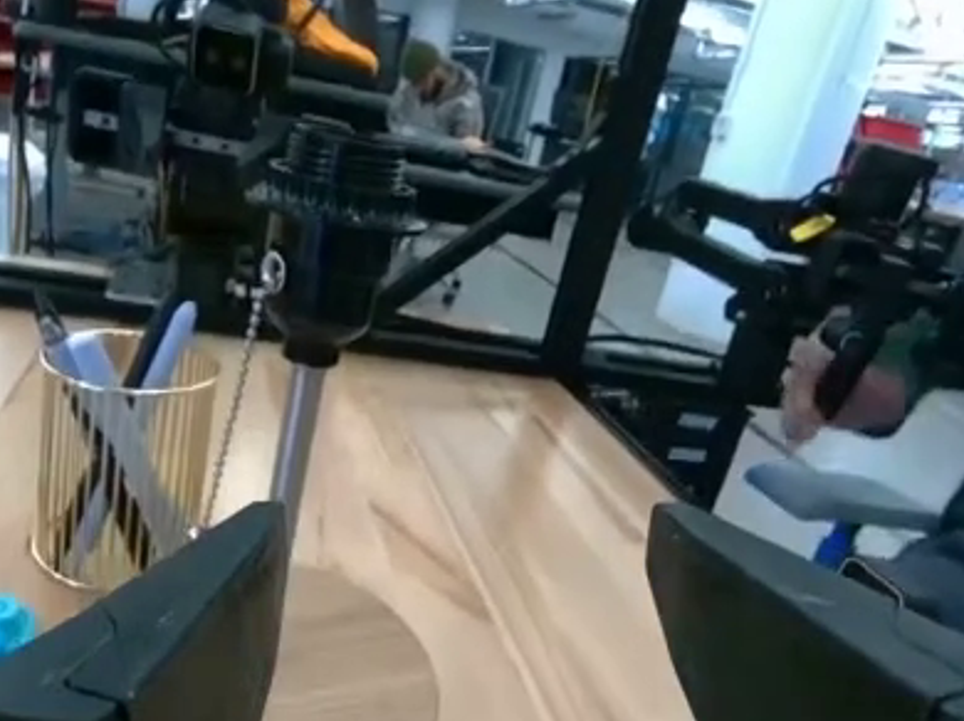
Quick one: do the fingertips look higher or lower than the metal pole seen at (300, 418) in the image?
Lower.
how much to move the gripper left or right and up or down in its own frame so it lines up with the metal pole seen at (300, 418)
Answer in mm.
Left: 42mm, down: 38mm.
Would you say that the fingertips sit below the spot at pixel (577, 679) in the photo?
No.
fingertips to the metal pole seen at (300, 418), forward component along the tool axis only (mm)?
141mm.
